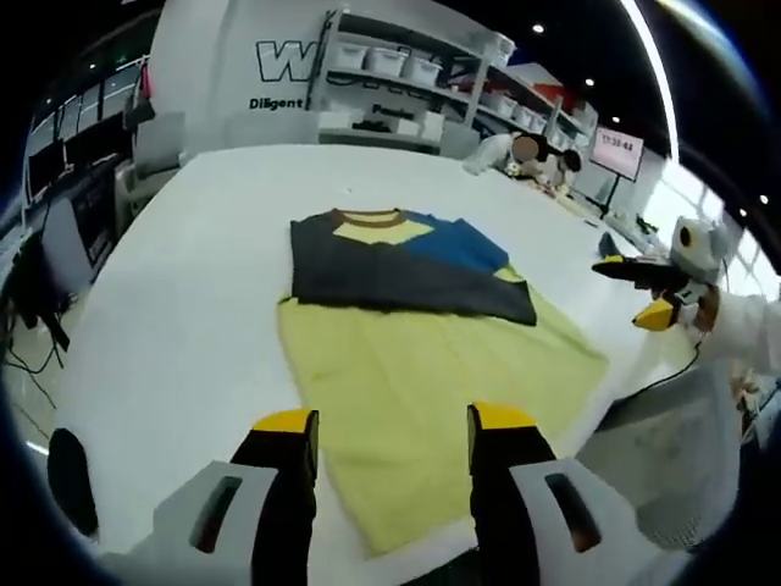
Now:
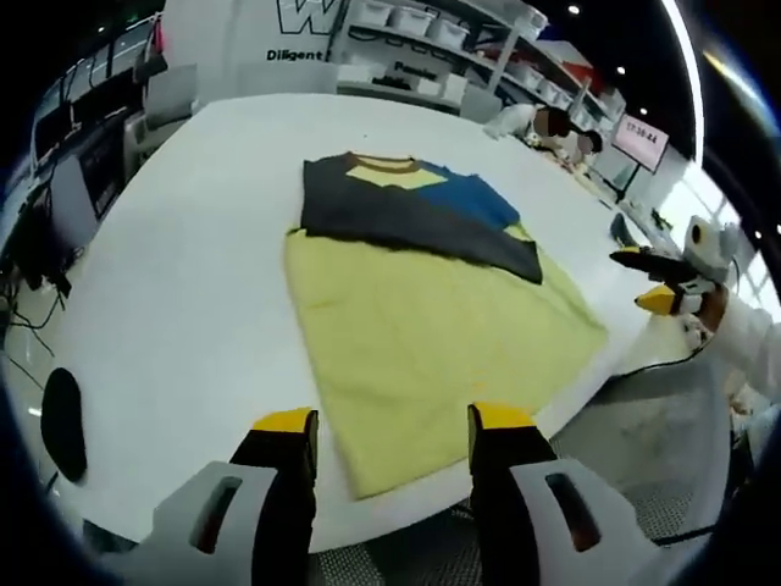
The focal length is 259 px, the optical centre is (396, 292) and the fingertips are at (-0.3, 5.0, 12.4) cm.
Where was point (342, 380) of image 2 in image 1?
[346, 450]
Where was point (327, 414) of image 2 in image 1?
[333, 481]
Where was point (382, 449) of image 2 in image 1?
[390, 510]
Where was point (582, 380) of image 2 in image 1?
[586, 412]
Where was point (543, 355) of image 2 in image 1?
[545, 395]
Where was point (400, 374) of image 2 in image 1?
[404, 436]
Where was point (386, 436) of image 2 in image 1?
[393, 497]
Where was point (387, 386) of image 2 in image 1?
[391, 449]
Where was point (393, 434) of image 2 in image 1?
[400, 494]
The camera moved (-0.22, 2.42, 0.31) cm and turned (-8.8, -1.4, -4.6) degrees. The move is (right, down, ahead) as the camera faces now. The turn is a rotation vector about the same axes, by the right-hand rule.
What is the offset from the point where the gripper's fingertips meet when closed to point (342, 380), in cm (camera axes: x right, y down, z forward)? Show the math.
In image 1: (346, 450)
Lens distortion: too large to triangulate
Depth by eye ≈ 19.6 cm
Right of the camera ≈ -4.3 cm
Down from the camera ≈ 7.0 cm
From the fingertips = (right, down, depth) − fingertips = (-4.3, 7.0, 19.6) − (-0.3, 5.0, 12.4) = (-4.0, 2.0, 7.2) cm
Between the fingers? no
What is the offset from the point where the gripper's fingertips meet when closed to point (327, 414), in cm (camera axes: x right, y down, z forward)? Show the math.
In image 1: (333, 481)
Lens distortion: too large to triangulate
Depth by eye ≈ 17.1 cm
Right of the camera ≈ -5.1 cm
Down from the camera ≈ 8.9 cm
From the fingertips = (right, down, depth) − fingertips = (-5.1, 8.9, 17.1) − (-0.3, 5.0, 12.4) = (-4.8, 3.9, 4.7) cm
Between the fingers? no
